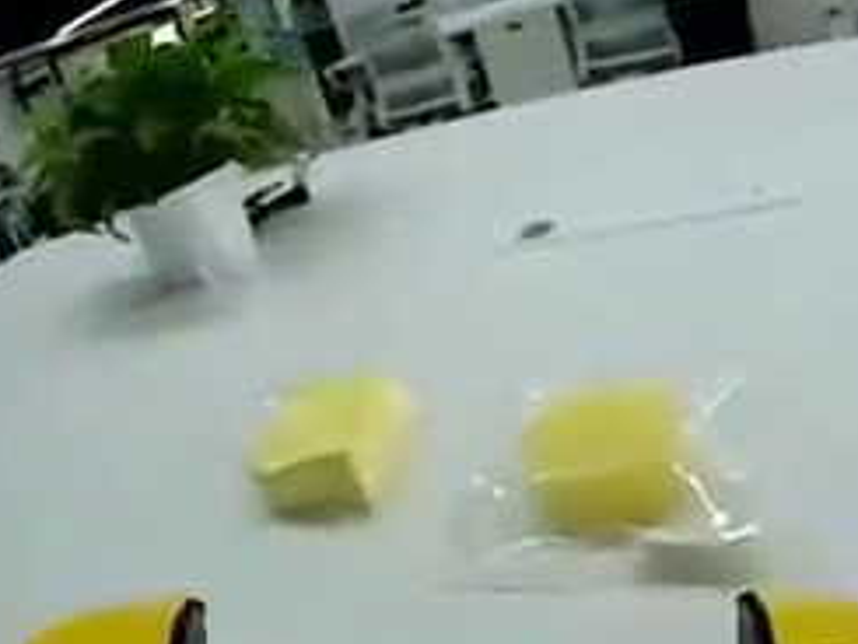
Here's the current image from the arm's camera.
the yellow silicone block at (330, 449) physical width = 9.0 centimetres
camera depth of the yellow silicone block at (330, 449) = 40.5 centimetres
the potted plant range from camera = 79.3 centimetres
